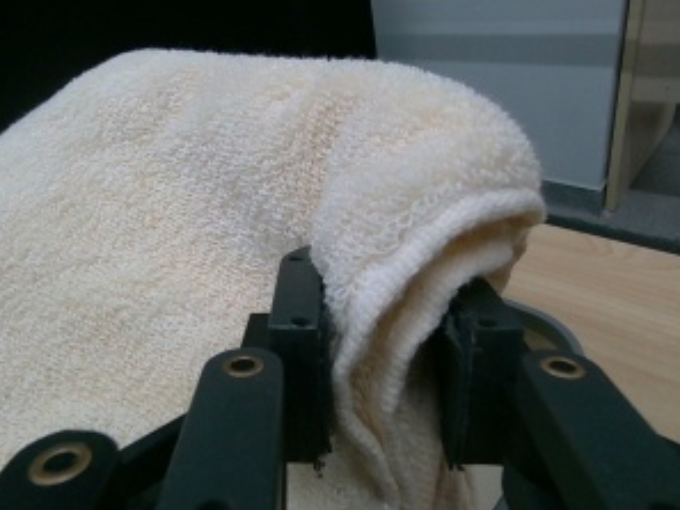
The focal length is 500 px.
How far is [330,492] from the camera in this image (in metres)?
0.085

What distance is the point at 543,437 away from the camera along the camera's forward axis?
6.3 cm

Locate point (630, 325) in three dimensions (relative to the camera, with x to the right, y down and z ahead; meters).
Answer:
(0.199, 0.049, 0.343)

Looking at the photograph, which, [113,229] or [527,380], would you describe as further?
[113,229]

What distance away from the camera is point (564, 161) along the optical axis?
136.7 cm

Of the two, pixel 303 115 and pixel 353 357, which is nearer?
pixel 353 357

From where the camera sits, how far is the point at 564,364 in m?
0.072

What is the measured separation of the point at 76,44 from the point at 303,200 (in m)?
0.972

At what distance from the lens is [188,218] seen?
110 millimetres

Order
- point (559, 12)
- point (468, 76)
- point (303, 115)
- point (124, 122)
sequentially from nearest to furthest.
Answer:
1. point (303, 115)
2. point (124, 122)
3. point (559, 12)
4. point (468, 76)

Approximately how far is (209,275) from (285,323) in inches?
1.41

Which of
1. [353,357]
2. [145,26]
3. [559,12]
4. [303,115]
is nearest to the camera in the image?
[353,357]

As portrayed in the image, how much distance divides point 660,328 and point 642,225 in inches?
45.13

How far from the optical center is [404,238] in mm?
80

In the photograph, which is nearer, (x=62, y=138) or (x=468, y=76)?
(x=62, y=138)

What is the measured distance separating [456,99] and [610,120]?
4.466ft

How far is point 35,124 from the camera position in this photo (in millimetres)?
138

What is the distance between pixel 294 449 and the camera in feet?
0.265

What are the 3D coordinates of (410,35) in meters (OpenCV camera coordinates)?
(0.196, -0.607, 1.376)

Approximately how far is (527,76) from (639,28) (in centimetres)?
25.6

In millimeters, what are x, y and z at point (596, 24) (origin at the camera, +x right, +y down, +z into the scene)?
(586, -529, 1144)

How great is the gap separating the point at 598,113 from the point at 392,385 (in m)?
1.383

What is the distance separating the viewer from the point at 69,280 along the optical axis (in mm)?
102
